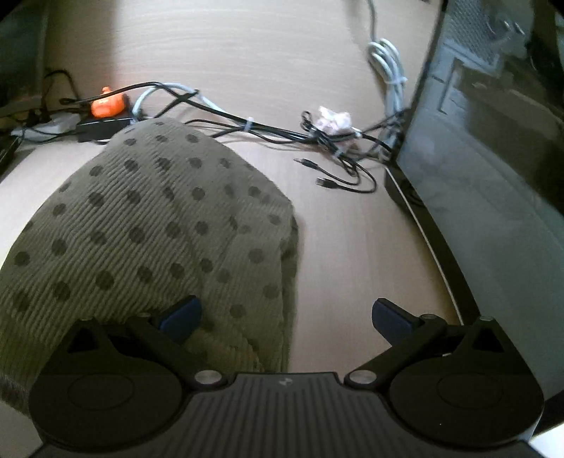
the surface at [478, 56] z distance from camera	6.9 inches
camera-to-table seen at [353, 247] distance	9.4 inches
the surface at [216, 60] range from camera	12.2 inches
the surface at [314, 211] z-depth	10.5 inches
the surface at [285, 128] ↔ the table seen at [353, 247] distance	9.0 inches
